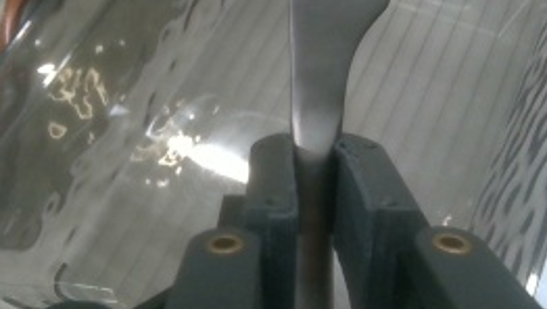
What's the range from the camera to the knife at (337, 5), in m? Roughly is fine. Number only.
0.08
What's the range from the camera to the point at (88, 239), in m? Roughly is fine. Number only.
0.20
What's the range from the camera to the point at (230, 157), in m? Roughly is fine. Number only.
0.21
